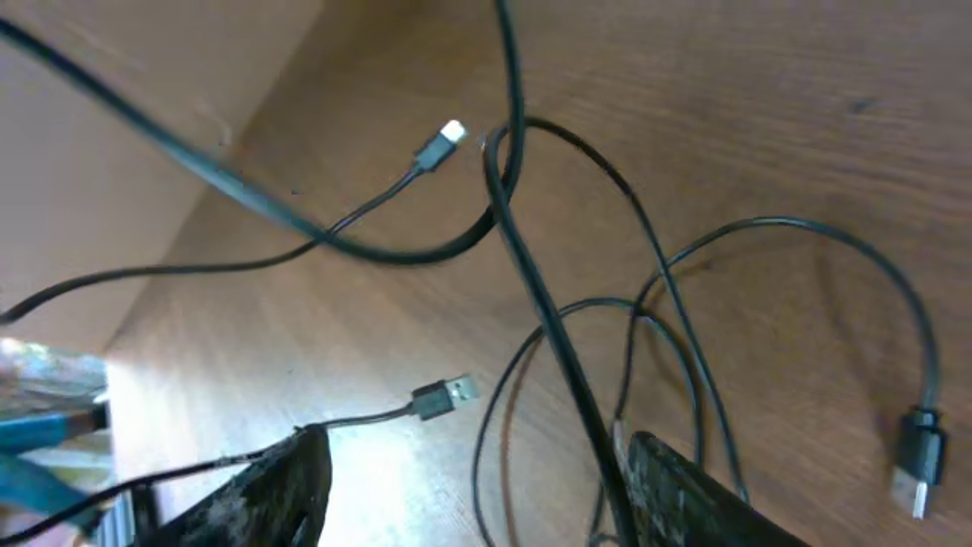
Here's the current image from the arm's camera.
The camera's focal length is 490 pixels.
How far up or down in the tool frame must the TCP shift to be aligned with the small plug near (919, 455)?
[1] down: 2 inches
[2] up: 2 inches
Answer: 1
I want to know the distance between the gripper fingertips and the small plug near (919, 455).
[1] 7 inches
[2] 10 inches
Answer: 1
